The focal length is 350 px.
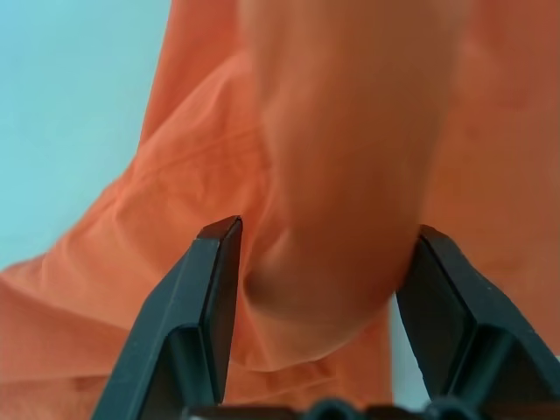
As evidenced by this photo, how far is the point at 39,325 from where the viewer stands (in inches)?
5.91

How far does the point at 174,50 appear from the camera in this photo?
146 millimetres

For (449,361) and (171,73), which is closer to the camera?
(449,361)

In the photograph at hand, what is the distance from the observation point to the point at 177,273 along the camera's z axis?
71 mm

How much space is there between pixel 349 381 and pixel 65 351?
0.120 metres

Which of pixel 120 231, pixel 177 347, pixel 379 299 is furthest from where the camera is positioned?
pixel 120 231

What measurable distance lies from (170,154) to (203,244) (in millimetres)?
62

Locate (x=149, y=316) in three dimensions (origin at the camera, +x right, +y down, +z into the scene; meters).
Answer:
(-0.024, 0.019, 0.063)

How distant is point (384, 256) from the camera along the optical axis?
0.076 metres

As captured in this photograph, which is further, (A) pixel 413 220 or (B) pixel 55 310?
(B) pixel 55 310

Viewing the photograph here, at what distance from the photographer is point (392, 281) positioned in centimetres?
7.9

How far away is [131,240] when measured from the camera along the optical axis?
0.129 meters

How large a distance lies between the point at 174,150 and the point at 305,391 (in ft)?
0.329

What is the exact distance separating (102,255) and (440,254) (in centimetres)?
12.3

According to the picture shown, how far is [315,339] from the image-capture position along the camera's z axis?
9.3 cm

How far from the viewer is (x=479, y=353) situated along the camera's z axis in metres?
0.064

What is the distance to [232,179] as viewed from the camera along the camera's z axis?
123 millimetres

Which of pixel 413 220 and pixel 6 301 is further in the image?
pixel 6 301

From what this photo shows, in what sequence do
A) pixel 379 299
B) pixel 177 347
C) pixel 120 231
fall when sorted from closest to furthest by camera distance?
pixel 177 347, pixel 379 299, pixel 120 231

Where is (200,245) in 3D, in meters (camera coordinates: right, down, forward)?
(-0.018, 0.008, 0.076)

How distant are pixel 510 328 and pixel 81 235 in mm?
151

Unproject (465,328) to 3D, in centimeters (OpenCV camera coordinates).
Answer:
(3.5, 2.2, 6.4)

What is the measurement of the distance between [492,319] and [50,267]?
16.3cm
